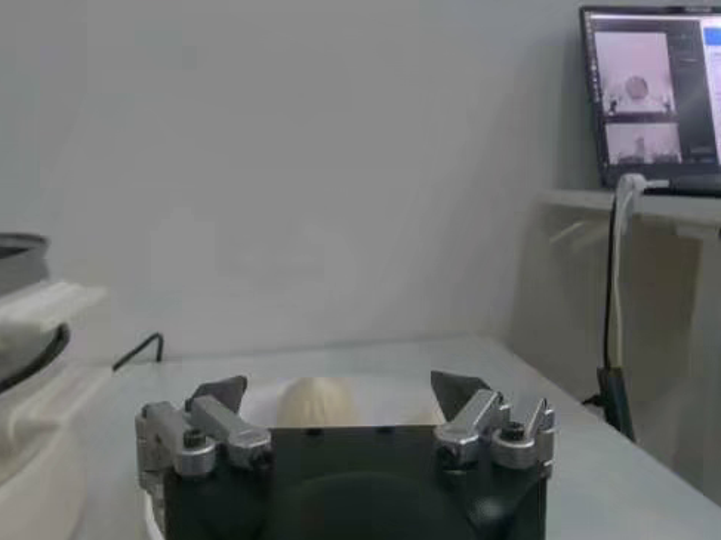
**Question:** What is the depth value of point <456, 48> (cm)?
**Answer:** Point <456, 48> sits about 66.6 cm away.

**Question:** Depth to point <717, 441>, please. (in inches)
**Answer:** 24.5 in or so.

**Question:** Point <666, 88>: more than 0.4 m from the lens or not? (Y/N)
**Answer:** Y

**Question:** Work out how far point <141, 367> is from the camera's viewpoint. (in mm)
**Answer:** 649 mm, roughly.

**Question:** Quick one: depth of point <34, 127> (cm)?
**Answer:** Approximately 55.8 cm.

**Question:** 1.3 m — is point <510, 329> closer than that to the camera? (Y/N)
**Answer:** Y

